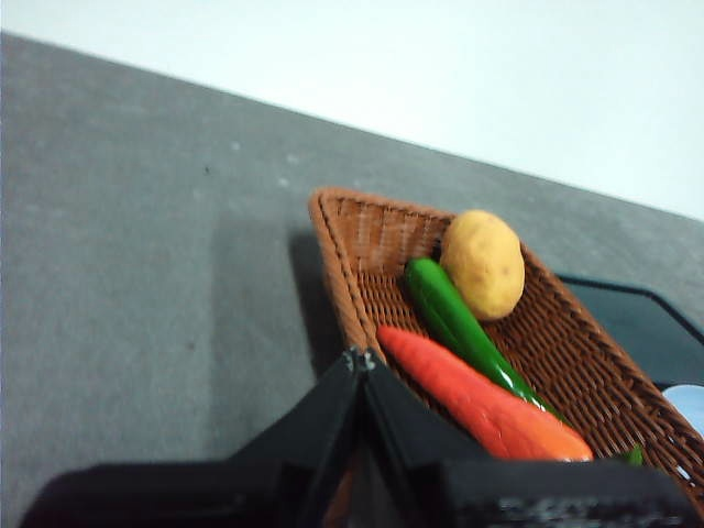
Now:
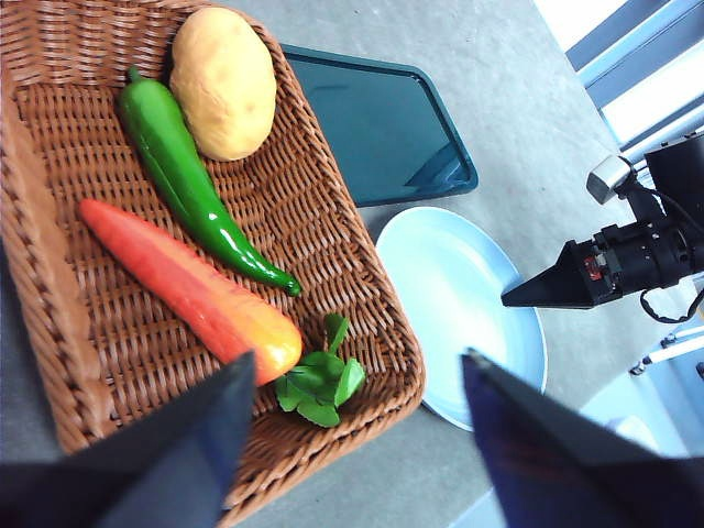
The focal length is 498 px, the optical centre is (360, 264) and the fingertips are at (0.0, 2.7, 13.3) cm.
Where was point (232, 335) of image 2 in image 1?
[518, 432]
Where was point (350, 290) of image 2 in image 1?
[635, 429]
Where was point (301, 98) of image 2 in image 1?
[547, 269]
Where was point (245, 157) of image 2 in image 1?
[499, 320]
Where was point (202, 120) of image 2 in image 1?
[467, 281]
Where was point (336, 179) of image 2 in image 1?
[594, 324]
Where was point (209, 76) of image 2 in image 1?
[472, 247]
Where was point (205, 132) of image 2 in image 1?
[468, 291]
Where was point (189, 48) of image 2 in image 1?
[456, 234]
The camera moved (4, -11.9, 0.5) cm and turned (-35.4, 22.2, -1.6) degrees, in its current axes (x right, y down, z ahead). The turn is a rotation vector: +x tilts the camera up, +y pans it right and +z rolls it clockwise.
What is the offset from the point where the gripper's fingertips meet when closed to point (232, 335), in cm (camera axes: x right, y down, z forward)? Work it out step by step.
In image 1: (518, 432)
Lens distortion: small
Without the rotation = (518, 432) rotated by (35.4, -22.2, 1.6) degrees = (313, 111)
Shift in y = 111 − 335 = -224 px
Pixels from centre = 111 − 264 = -153 px
Depth = (focal length × move down − pixels from centre × move ahead) / shift = (498 × (-11.9) − (-153) × 0.5) / (-224) = (-5926.2 − (-76.5)) / (-224) = -5849.7 / (-224) = 26.1 cm
Right of the camera = (x − centre x) × depth / focal length = (232 − 360) × 26.1 / 498 = -6.7 cm
Down from the camera = (y − centre y) × depth / focal length = (335 − 264) × 26.1 / 498 = 3.7 cm
Offset = (right, down, depth) − fingertips = (-6.7, 3.7, 26.1) − (0.0, 2.7, 13.3) = (-6.7, 1.0, 12.8) cm
Between the fingers? no
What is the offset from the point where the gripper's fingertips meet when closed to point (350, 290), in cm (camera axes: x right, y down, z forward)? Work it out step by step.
In image 1: (635, 429)
Lens distortion: small
Without the rotation = (635, 429) rotated by (35.4, -22.2, 1.6) degrees = (413, 111)
Shift in y = 111 − 290 = -179 px
Pixels from centre = 111 − 264 = -153 px
Depth = (focal length × move down − pixels from centre × move ahead) / shift = (498 × (-11.9) − (-153) × 0.5) / (-179) = (-5926.2 − (-76.5)) / (-179) = -5849.7 / (-179) = 32.7 cm
Right of the camera = (x − centre x) × depth / focal length = (350 − 360) × 32.7 / 498 = -0.7 cm
Down from the camera = (y − centre y) × depth / focal length = (290 − 264) × 32.7 / 498 = 1.7 cm
Offset = (right, down, depth) − fingertips = (-0.7, 1.7, 32.7) − (0.0, 2.7, 13.3) = (-0.7, -1.0, 19.4) cm
Between the fingers? no
